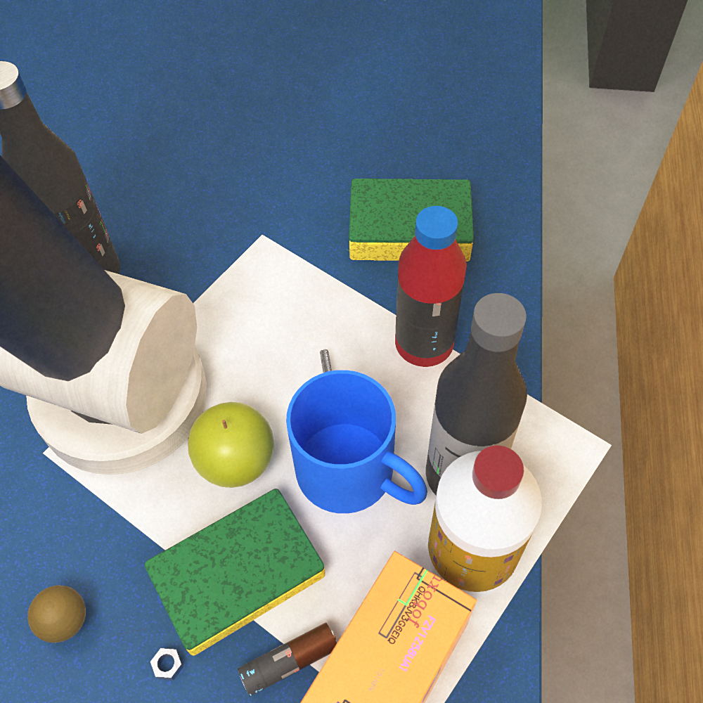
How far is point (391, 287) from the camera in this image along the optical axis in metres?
0.79

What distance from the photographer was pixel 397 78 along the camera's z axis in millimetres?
933

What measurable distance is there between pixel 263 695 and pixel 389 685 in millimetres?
114

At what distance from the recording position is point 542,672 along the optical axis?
1.40 metres

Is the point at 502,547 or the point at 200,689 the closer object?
the point at 502,547

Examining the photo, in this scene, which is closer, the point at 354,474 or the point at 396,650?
the point at 396,650

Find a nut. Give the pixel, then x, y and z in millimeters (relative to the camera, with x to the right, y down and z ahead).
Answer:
(159, 659), at (-138, 221, 619)

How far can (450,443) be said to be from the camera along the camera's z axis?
0.59 meters

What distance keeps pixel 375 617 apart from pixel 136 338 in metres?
0.25

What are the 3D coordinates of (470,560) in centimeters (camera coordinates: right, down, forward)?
(7.9, 13.9, 57.5)

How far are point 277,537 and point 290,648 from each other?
81 millimetres

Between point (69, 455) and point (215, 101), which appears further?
point (215, 101)

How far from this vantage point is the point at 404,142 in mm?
885

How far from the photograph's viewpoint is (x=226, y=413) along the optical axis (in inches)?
26.02

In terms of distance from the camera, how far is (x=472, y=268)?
80.1cm

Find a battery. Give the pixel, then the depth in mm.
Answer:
[287, 659], 605 mm

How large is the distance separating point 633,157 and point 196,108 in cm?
134.2

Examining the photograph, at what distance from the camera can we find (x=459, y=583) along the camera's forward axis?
0.62 meters

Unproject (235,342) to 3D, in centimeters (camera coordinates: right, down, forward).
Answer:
(-10.3, -0.8, 76.4)
